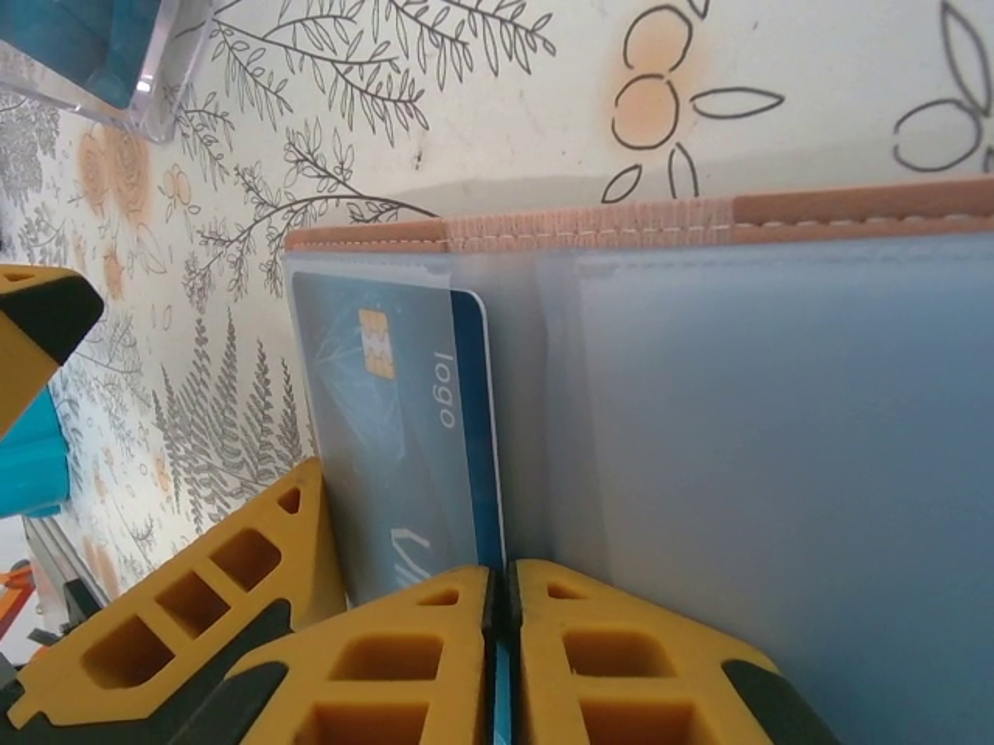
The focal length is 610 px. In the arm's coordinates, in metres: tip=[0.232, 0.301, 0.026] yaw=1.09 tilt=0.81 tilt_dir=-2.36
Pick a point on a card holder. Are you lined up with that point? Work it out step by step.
Card holder: pixel (622, 222)
Where the gripper would land if lowered straight down: (530, 577)
Error right in the picture ≈ 0.012 m
Error up in the picture ≈ 0.055 m
Picture right, in the arm's axes = (cos(yaw), sin(yaw)) = (cos(1.09), sin(1.09)) = (0.462, 0.887)
Picture up, in the arm's axes = (-sin(yaw), cos(yaw)) = (-0.887, 0.462)
Move = error right × picture right + error up × picture up = 0.012 × (0.462, 0.887) + 0.055 × (-0.887, 0.462) = (-0.043, 0.036) m
Target = tip + move = (0.232, 0.301) + (-0.043, 0.036) = (0.189, 0.337) m
Distance to move = √((-0.043)² + 0.036²) = 0.056 m
Lined up (within 0.02 m)? 0.056 ≥ 0.02, so no
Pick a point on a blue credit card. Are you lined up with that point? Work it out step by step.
Blue credit card: pixel (407, 421)
Where the gripper would land if lowered straight down: (530, 577)
Error right in the picture ≈ -0.019 m
Error up in the picture ≈ 0.024 m
Picture right, in the arm's axes = (cos(yaw), sin(yaw)) = (cos(1.09), sin(1.09)) = (0.462, 0.887)
Picture up, in the arm's axes = (-sin(yaw), cos(yaw)) = (-0.887, 0.462)
Move = error right × picture right + error up × picture up = -0.019 × (0.462, 0.887) + 0.024 × (-0.887, 0.462) = (-0.030, -0.006) m
Target = tip + move = (0.232, 0.301) + (-0.030, -0.006) = (0.202, 0.295) m
Distance to move = √((-0.030)² + (-0.006)²) = 0.031 m
Lined up (within 0.02 m)? 0.031 ≥ 0.02, so no
